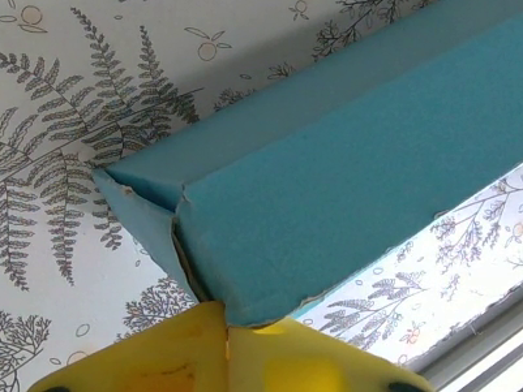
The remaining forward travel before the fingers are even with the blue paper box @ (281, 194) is 2.1 cm.
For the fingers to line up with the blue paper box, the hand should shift 1.1 cm right.
